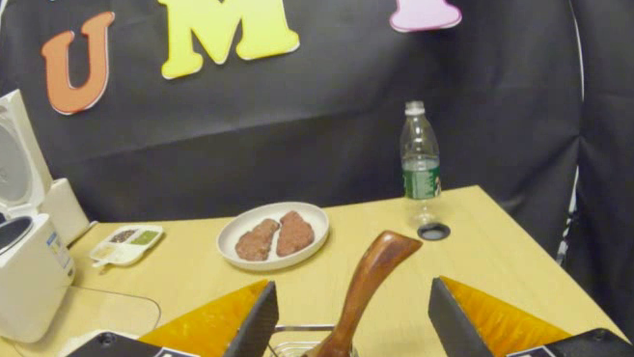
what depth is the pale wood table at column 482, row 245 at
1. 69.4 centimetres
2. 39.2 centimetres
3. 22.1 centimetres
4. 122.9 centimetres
2.
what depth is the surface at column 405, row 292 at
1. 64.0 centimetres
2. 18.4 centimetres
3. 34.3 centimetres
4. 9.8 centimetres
3.
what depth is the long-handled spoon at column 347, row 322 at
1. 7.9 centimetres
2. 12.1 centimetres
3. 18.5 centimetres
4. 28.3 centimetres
3.
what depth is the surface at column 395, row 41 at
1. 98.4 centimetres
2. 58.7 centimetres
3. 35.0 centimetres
2.
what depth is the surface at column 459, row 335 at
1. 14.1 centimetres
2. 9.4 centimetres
2.
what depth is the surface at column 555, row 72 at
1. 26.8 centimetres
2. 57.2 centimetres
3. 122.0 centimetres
2.
